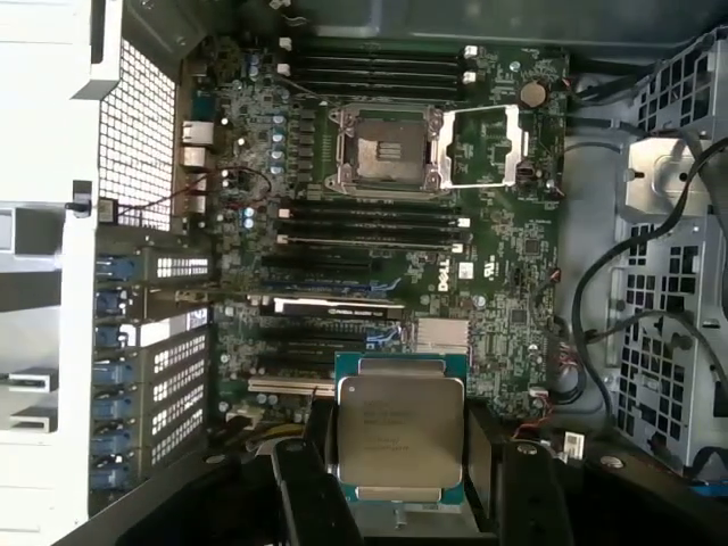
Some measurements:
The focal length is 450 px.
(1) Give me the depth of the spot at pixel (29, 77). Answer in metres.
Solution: It's about 0.398 metres away.
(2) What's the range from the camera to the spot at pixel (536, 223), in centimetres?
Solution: The depth is 37.3 centimetres.
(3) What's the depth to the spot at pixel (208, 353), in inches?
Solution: Roughly 14.9 inches.
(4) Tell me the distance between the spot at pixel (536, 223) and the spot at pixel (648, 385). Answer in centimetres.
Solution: Just about 15.1 centimetres.
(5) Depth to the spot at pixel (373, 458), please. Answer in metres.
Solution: I'd estimate 0.154 metres.
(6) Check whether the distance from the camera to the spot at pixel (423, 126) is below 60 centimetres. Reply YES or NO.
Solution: YES
